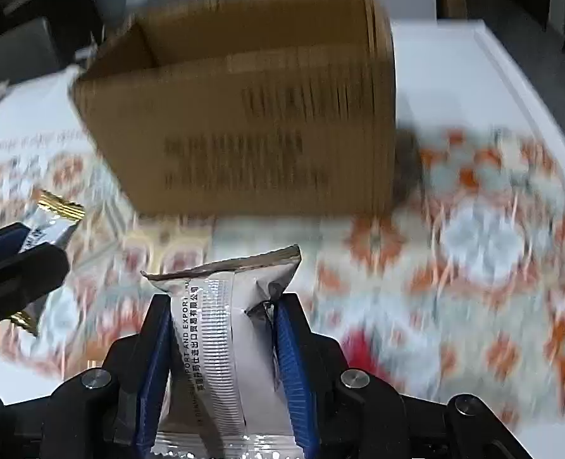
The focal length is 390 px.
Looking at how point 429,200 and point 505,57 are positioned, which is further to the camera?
point 505,57

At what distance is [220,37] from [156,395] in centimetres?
34.8

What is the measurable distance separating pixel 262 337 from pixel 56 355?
0.257 meters

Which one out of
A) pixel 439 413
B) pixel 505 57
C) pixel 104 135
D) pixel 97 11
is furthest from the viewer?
pixel 97 11

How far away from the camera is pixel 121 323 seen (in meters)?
0.290

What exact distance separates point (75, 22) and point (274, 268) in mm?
2777

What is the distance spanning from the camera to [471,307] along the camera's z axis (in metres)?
0.257

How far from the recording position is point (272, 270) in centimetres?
12.7

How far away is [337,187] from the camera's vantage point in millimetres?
292

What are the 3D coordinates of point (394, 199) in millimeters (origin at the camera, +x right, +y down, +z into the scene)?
(99, -25, 332)

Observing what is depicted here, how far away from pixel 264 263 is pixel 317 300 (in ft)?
0.528

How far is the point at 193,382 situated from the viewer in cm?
10.9

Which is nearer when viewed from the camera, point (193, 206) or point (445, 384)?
point (445, 384)

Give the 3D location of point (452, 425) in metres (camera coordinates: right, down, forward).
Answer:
(0.037, 0.041, 0.070)

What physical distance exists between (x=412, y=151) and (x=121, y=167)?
0.271m

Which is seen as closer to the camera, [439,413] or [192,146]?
[439,413]

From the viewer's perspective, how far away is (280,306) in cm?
11.4

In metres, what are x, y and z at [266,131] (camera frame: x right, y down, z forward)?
(-0.010, -0.065, 0.256)

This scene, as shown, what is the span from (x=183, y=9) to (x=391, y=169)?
9.69 inches

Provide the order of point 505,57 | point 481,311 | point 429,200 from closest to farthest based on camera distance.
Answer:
1. point 481,311
2. point 429,200
3. point 505,57

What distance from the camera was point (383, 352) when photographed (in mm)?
249

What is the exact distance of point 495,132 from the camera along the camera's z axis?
36.6cm

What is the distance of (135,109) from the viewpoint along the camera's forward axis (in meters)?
0.251
